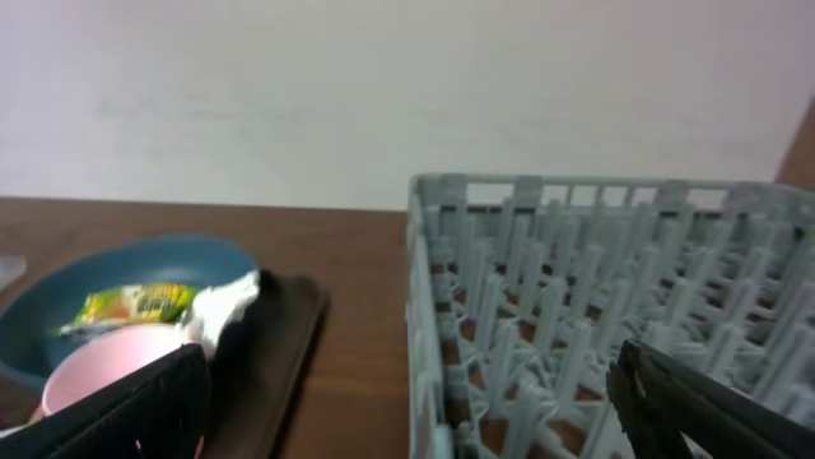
How far is the blue bowl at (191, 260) from my fingertips?
A) 83.1 cm
B) 41.7 cm
C) 20.9 cm
B
